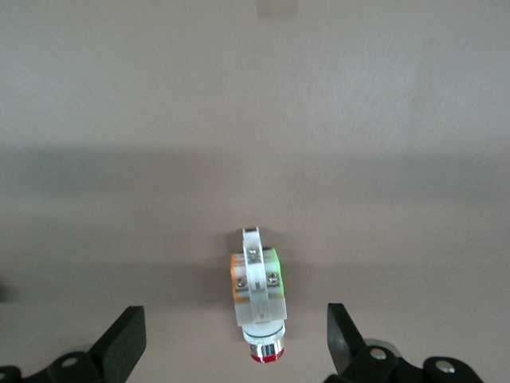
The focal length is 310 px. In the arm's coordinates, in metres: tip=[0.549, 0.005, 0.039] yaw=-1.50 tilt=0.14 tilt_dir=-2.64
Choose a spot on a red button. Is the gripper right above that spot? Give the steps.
Red button: at (256, 297)
Where the gripper would land: (238, 297)
Error right in the picture ≈ 0.011 m
Error up in the picture ≈ 0.000 m
Picture right, in the arm's axes = (cos(yaw), sin(yaw)) = (cos(-1.50), sin(-1.50)) = (0.071, -0.997)
Picture up, in the arm's axes = (-sin(yaw), cos(yaw)) = (0.997, 0.071)
Move = error right × picture right + error up × picture up = 0.011 × (0.071, -0.997) + 0.000 × (0.997, 0.071) = (0.001, -0.011) m
Target = tip + move = (0.549, 0.005) + (0.001, -0.011) = (0.550, -0.006) m
Length of the move = √(0.001² + (-0.011)²) = 0.011 m
Lined up (within 0.02 m)? 0.011 < 0.02, so yes
